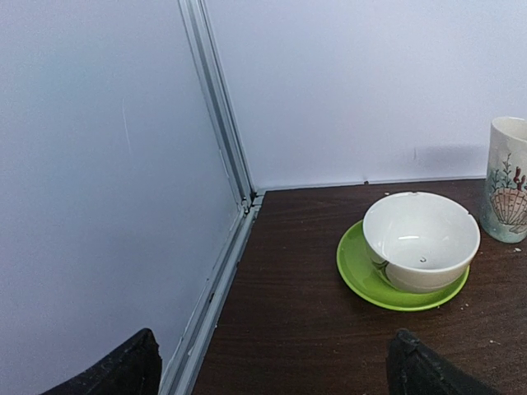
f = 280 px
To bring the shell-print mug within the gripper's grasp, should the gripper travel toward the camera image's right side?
yes
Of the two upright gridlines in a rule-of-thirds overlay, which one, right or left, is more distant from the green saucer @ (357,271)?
left
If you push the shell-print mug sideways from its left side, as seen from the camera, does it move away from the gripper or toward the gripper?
away from the gripper
